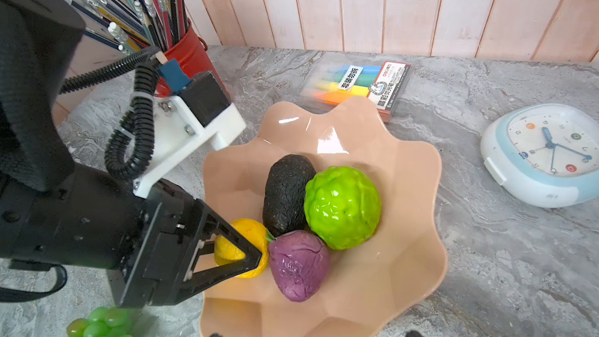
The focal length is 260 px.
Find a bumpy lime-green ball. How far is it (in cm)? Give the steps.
Position in the image: (341, 207)
Edge pixels: (324, 171), (360, 243)
Apparent size = sqrt((360 - 324)^2 + (243 - 171)^2) = 80 px
Real size ≈ 6.9 cm
Distance = focal length * real size / apparent size = 260 * 6.9 / 80 = 22.4 cm
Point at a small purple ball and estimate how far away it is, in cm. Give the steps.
Position in the image: (299, 251)
Edge pixels: (273, 275), (329, 254)
Apparent size = sqrt((329 - 273)^2 + (275 - 254)^2) = 60 px
Real size ≈ 5.2 cm
Distance = focal length * real size / apparent size = 260 * 5.2 / 60 = 22.5 cm
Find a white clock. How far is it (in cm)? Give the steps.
Position in the image: (551, 154)
Edge pixels: (536, 105), (569, 205)
Apparent size = sqrt((569 - 536)^2 + (205 - 105)^2) = 105 px
Real size ≈ 10.0 cm
Distance = focal length * real size / apparent size = 260 * 10.0 / 105 = 24.8 cm
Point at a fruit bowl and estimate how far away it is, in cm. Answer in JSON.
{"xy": [385, 275], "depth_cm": 22.3}
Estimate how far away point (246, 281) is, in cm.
25.1
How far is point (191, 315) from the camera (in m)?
0.28
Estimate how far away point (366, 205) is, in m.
0.22
